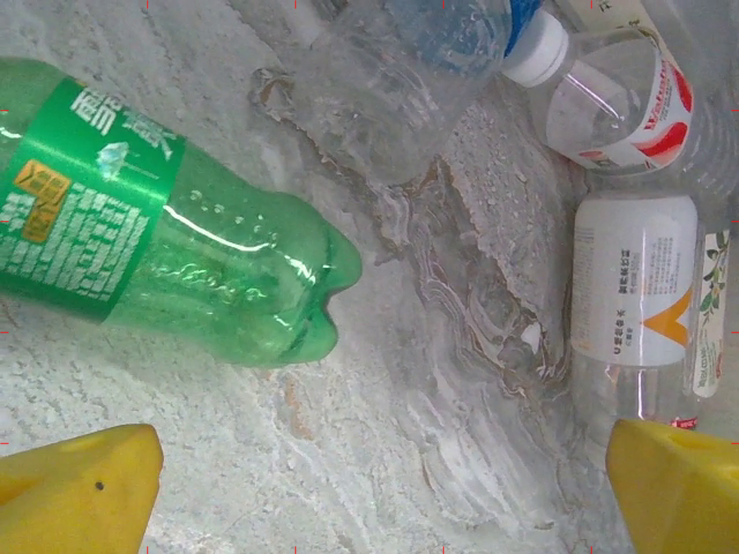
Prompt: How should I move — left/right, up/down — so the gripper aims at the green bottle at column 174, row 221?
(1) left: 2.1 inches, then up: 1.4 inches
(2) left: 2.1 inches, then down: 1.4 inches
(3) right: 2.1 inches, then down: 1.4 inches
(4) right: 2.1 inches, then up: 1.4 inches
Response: 1

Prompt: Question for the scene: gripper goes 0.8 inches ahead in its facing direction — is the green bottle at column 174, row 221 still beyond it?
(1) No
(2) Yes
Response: 2

